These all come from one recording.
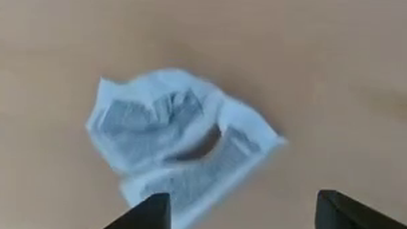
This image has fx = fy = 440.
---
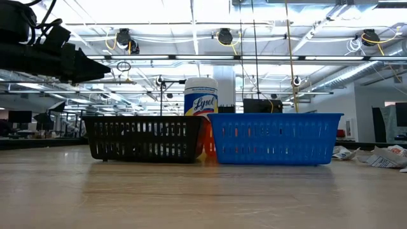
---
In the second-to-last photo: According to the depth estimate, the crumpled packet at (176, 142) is 152 mm from the camera.
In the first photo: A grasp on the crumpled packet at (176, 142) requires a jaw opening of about 56 mm.
